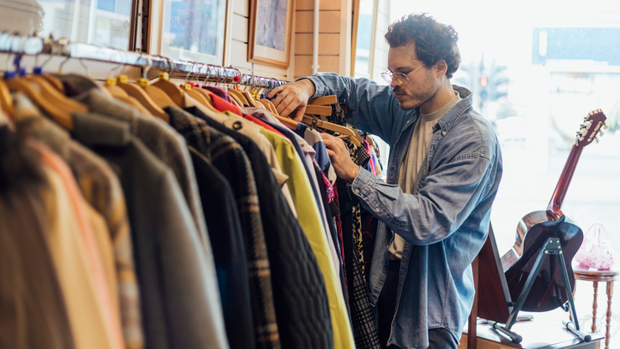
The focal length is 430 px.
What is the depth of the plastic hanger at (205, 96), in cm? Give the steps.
Endpoints: (192, 84), (217, 111)
Actual span ~ 7.9 cm
Apparent span = sqrt((217 - 192)**2 + (111 - 84)**2) = 37 px
Depth = focal length * actual span / apparent span = 430 * 7.9 / 37 = 91.8 cm
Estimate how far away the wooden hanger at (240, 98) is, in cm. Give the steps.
Endpoints: (228, 88), (249, 105)
Actual span ~ 7.1 cm
Apparent span = sqrt((249 - 228)**2 + (105 - 88)**2) = 27 px
Depth = focal length * actual span / apparent span = 430 * 7.1 / 27 = 113.1 cm
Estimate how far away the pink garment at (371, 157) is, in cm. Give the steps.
Endpoints: (366, 140), (374, 175)
Actual span ~ 11.5 cm
Apparent span = sqrt((374 - 366)**2 + (175 - 140)**2) = 36 px
Depth = focal length * actual span / apparent span = 430 * 11.5 / 36 = 137.4 cm
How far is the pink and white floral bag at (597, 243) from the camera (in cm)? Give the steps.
Endpoints: (597, 222), (598, 269)
Actual span ~ 27.0 cm
Apparent span = sqrt((598 - 597)**2 + (269 - 222)**2) = 47 px
Depth = focal length * actual span / apparent span = 430 * 27.0 / 47 = 247.0 cm
